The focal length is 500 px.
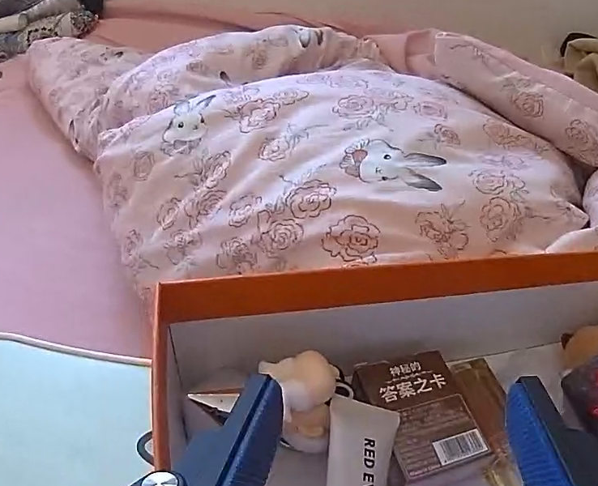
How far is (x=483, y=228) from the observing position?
348 mm

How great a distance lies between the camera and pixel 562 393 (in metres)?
0.20

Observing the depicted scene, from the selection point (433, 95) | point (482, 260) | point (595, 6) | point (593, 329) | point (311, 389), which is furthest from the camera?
point (595, 6)

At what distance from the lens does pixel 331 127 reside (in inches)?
15.51

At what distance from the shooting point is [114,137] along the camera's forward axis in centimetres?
48.1

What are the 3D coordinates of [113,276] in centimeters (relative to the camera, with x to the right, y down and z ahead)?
(-21.8, 3.7, 55.4)

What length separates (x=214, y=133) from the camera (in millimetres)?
429

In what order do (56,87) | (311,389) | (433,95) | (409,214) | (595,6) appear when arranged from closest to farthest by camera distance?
(311,389)
(409,214)
(433,95)
(56,87)
(595,6)

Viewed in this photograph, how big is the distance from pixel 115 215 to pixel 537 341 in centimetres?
40.5

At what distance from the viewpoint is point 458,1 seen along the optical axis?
1.03 metres

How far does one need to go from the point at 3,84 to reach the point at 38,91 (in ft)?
0.62

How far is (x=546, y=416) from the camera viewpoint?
8.9 centimetres

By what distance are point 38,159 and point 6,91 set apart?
0.32 m

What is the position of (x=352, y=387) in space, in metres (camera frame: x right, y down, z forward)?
(0.021, 0.060, 0.200)

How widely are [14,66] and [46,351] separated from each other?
40.85 inches

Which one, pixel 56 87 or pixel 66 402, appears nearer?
pixel 66 402

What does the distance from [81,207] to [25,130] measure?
283 millimetres

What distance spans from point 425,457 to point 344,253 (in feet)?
0.61

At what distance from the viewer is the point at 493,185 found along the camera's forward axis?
1.168ft

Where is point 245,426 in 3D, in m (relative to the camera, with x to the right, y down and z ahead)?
(-0.012, 0.037, 0.097)

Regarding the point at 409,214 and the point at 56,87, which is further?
the point at 56,87

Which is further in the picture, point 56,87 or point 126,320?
point 56,87

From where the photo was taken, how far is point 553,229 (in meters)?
0.35
